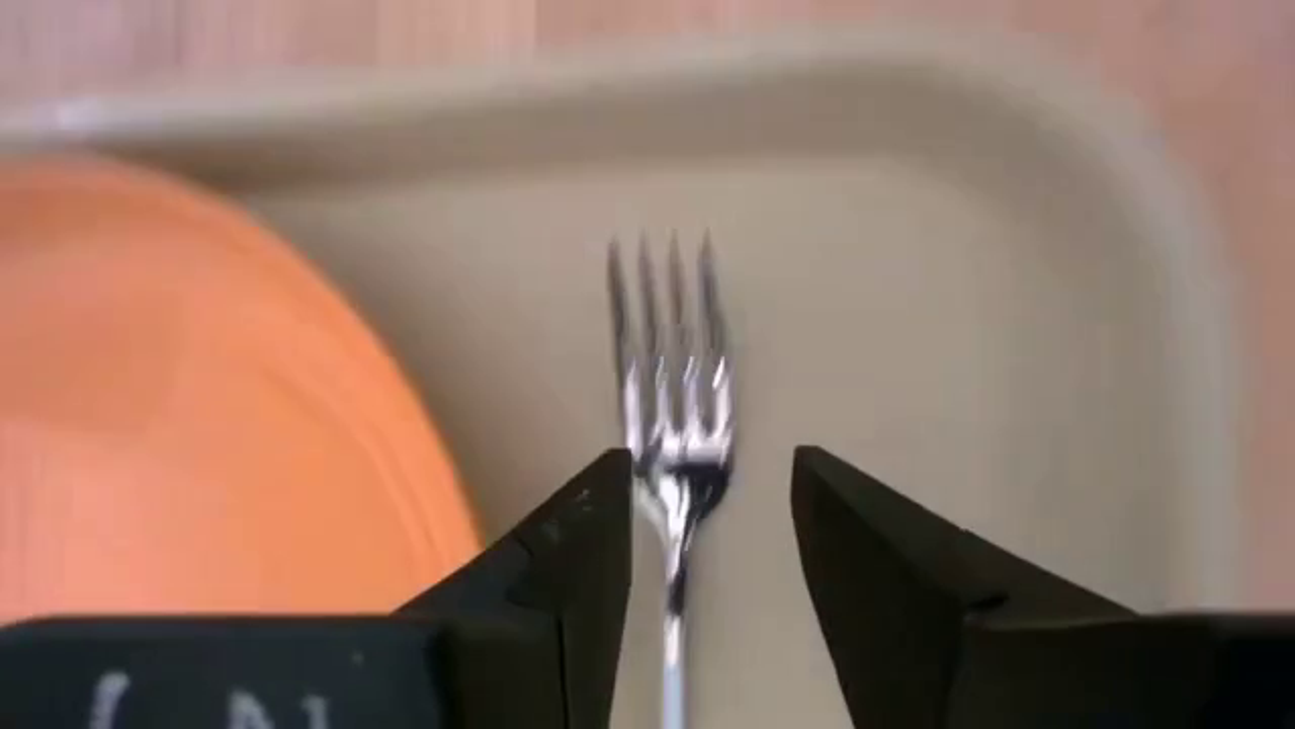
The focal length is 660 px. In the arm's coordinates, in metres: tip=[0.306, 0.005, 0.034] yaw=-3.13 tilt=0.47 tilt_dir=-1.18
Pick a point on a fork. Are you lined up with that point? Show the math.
Fork: at (672, 375)
Where the gripper would land: (731, 469)
Offset right in the picture ≈ -0.013 m
Offset up in the picture ≈ 0.022 m
Picture right, in the arm's axes = (cos(yaw), sin(yaw)) = (cos(-3.13), sin(-3.13)) = (-1.000, -0.012)
Picture up, in the arm's axes = (-sin(yaw), cos(yaw)) = (0.012, -1.000)
Move = offset right × picture right + offset up × picture up = -0.013 × (-1.000, -0.012) + 0.022 × (0.012, -1.000) = (0.013, -0.022) m
New position = tip + move = (0.306, 0.005) + (0.013, -0.022) = (0.319, -0.017) m
Length of the move = √(0.013² + (-0.022)²) = 0.026 m
Lined up (within 0.02 m)? 0.026 ≥ 0.02, so no
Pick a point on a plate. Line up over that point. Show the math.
Plate: at (183, 406)
Where the gripper would land: (731, 469)
Offset right in the picture ≈ -0.149 m
Offset up in the picture ≈ 0.016 m
Picture right, in the arm's axes = (cos(yaw), sin(yaw)) = (cos(-3.13), sin(-3.13)) = (-1.000, -0.012)
Picture up, in the arm's axes = (-sin(yaw), cos(yaw)) = (0.012, -1.000)
Move = offset right × picture right + offset up × picture up = -0.149 × (-1.000, -0.012) + 0.016 × (0.012, -1.000) = (0.149, -0.014) m
New position = tip + move = (0.306, 0.005) + (0.149, -0.014) = (0.455, -0.009) m
Length of the move = √(0.149² + (-0.014)²) = 0.150 m
Lined up before moving (within 0.02 m)? 0.150 ≥ 0.02, so no
